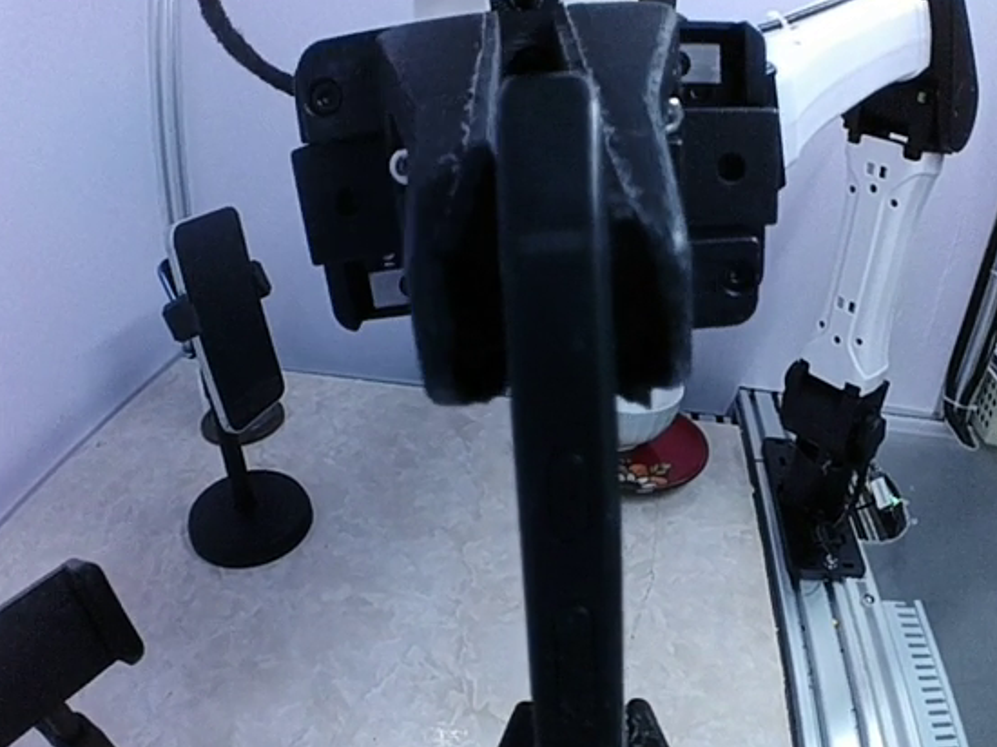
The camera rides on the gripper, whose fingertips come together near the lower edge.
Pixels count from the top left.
In the wrist view, the vertical jog that puts the tool tip in line with the phone at [214, 272] is 5 millimeters up.
The distance from the camera to the phone at [214, 272] is 367 millimeters.
To reach the phone at [214, 272], the hand has to go left.
